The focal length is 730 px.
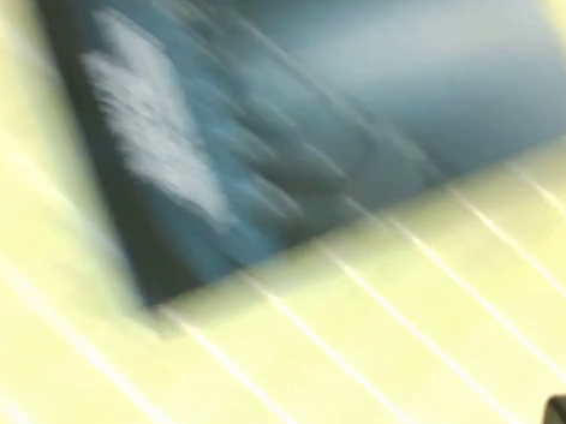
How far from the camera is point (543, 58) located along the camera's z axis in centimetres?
45.8

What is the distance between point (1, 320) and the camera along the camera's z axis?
0.340 meters

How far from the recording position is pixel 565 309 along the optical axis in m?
0.405

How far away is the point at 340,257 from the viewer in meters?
0.386

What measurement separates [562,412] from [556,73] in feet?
1.282

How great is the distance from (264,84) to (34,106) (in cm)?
11.9

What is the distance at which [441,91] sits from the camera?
43.0 centimetres

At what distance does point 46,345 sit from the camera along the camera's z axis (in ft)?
1.116

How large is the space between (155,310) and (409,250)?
0.459 feet

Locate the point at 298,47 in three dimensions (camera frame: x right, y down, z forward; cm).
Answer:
(0.9, -9.1, 41.1)

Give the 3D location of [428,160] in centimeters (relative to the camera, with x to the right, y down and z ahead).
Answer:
(8.3, -2.9, 41.5)

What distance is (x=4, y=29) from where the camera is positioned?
0.386 m

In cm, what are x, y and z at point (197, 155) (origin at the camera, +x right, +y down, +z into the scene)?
(-4.4, -2.9, 38.3)

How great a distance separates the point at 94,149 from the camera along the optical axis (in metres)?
0.374

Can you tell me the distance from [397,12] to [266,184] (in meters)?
0.137

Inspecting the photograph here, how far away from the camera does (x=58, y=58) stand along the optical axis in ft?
1.269

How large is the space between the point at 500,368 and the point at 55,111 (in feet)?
0.878

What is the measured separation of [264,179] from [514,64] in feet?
0.586
